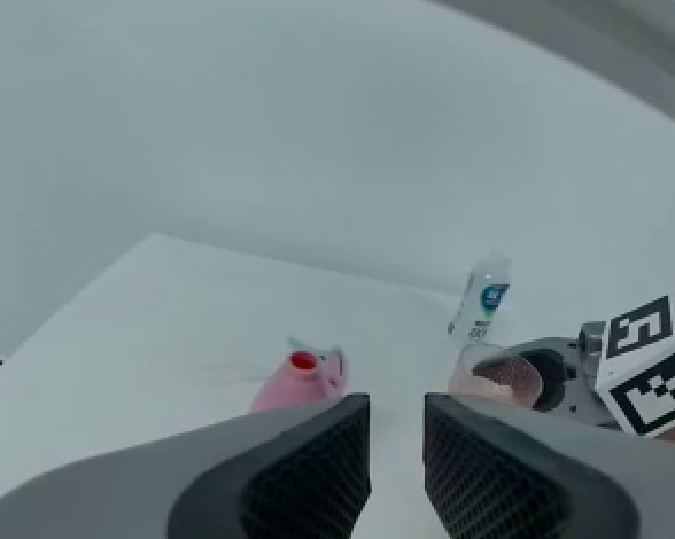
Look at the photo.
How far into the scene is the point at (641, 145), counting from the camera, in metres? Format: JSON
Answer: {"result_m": 0.591}
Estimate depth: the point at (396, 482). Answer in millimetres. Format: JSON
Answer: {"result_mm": 337}
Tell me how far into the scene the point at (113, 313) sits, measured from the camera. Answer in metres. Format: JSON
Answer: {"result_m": 0.467}
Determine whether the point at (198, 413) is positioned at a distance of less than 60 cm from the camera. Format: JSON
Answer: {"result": true}
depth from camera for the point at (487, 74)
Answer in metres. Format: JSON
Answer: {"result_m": 0.564}
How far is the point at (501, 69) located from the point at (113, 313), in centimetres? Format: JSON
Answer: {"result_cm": 78.5}
